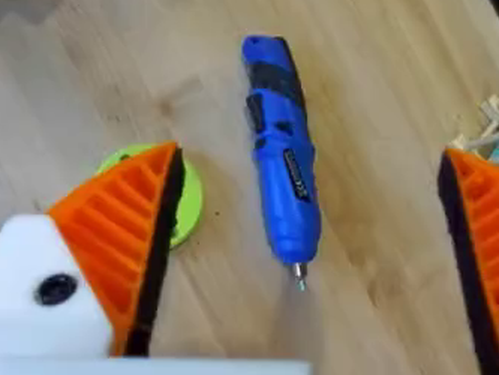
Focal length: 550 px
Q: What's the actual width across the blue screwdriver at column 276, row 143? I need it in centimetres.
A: 5.2cm
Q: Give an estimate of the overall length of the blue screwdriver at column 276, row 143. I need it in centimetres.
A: 20.5cm
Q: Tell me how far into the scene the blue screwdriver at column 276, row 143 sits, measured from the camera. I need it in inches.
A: 18.4in
